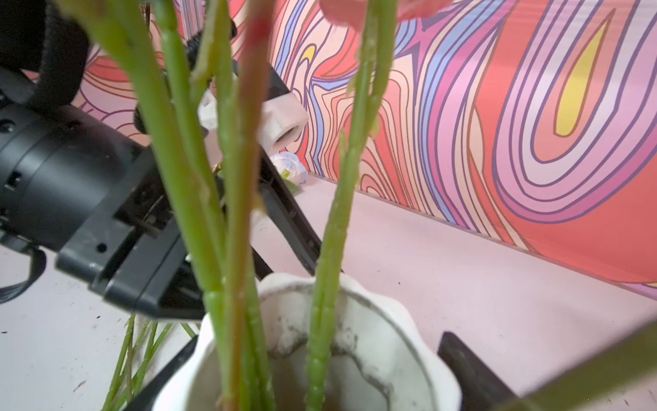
Along the optical axis, point (431,228) is offset behind point (10,29) by 41.7 centimeters.
Weighing point (147,235) against point (407,132) for camera distance, the nearer is point (147,235).
As far as I can tell, point (534,261) is 46.5 centimeters from the camera.
